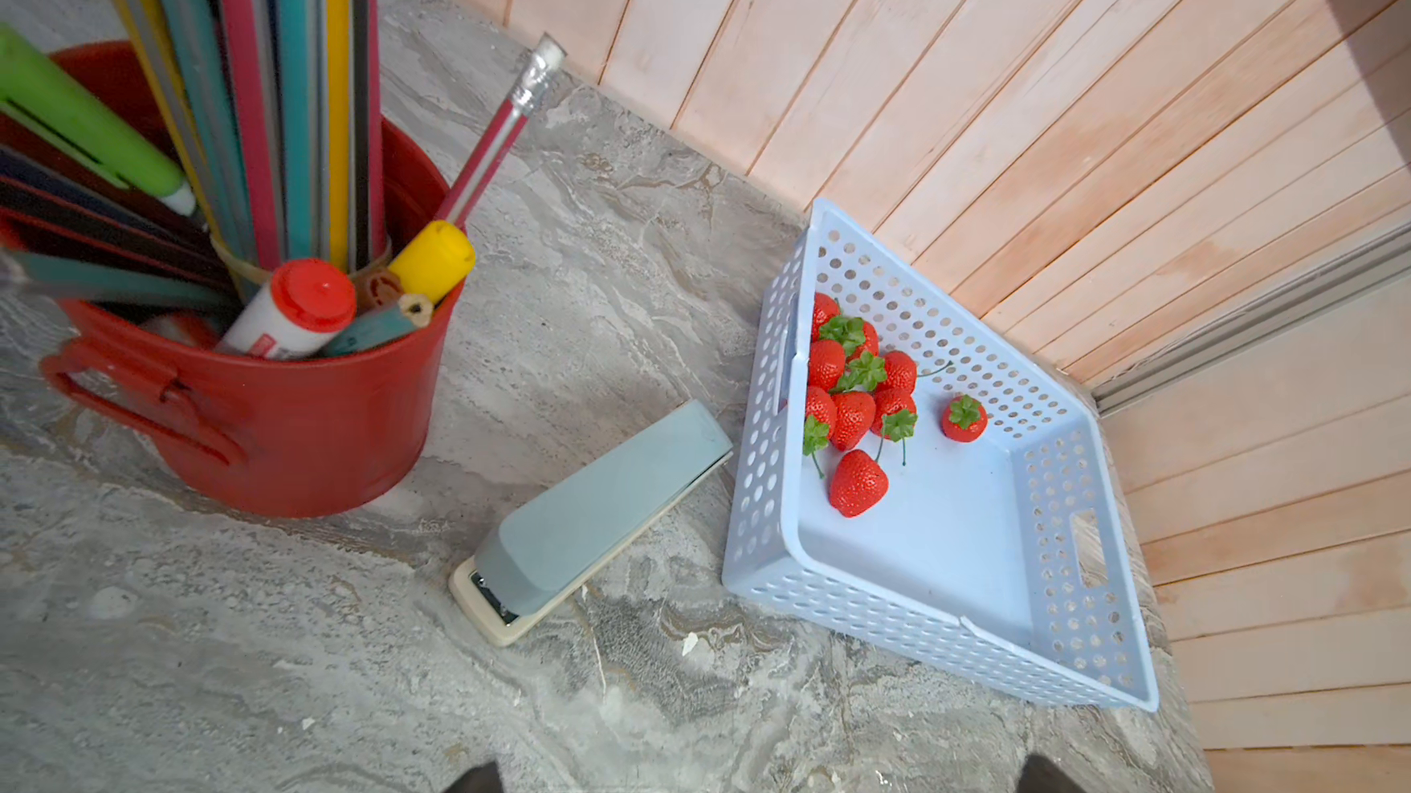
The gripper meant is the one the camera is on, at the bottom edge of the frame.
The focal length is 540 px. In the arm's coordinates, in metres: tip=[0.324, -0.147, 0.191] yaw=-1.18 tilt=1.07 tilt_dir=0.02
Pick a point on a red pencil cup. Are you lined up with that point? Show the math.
Red pencil cup: pixel (291, 440)
Going straight down, the gripper lands at: (524, 785)
Error right in the image ≈ -0.101 m
Error up in the image ≈ 0.087 m
Image right, in the arm's axes = (cos(yaw), sin(yaw)) = (cos(-1.18), sin(-1.18)) = (0.381, -0.925)
Image up, in the arm's axes = (-sin(yaw), cos(yaw)) = (0.925, 0.381)
Move = error right · image right + error up · image up = -0.101 · (0.381, -0.925) + 0.087 · (0.925, 0.381) = (0.042, 0.127) m
Goal = tip + move = (0.324, -0.147) + (0.042, 0.127) = (0.366, -0.020) m
Length of the move = √(0.042² + 0.127²) = 0.134 m
Lined up (within 0.02 m)? 0.134 ≥ 0.02, so no
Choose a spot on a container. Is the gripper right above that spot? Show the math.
Container: pixel (976, 574)
Going straight down, the gripper lands at: (524, 785)
Error right in the image ≈ 0.329 m
Error up in the image ≈ 0.141 m
Image right, in the arm's axes = (cos(yaw), sin(yaw)) = (cos(-1.18), sin(-1.18)) = (0.381, -0.925)
Image up, in the arm's axes = (-sin(yaw), cos(yaw)) = (0.925, 0.381)
Move = error right · image right + error up · image up = 0.329 · (0.381, -0.925) + 0.141 · (0.925, 0.381) = (0.256, -0.251) m
Goal = tip + move = (0.324, -0.147) + (0.256, -0.251) = (0.580, -0.398) m
Length of the move = √(0.256² + (-0.251)²) = 0.359 m
Lined up (within 0.02 m)? 0.359 ≥ 0.02, so no
